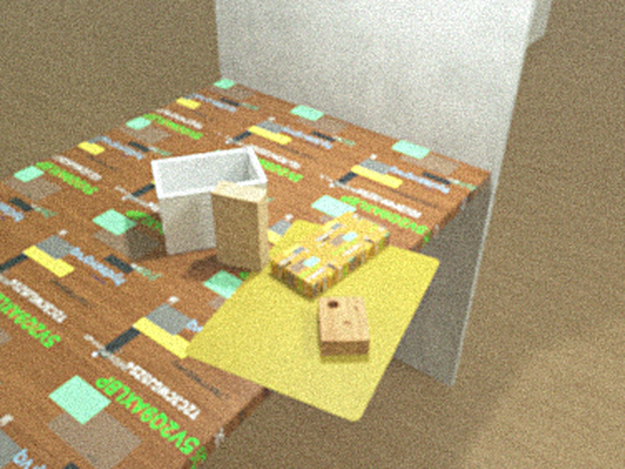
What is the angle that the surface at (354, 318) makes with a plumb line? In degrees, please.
88
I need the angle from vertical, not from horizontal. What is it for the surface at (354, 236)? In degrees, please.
90
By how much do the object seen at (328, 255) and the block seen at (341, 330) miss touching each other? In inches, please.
1.1
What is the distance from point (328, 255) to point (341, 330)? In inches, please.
6.5
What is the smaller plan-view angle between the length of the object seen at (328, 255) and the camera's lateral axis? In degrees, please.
47
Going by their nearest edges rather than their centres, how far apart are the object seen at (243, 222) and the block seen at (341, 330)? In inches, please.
4.9
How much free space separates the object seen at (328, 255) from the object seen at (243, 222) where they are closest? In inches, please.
0.5
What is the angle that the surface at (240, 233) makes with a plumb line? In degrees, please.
0
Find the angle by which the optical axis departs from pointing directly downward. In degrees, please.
53
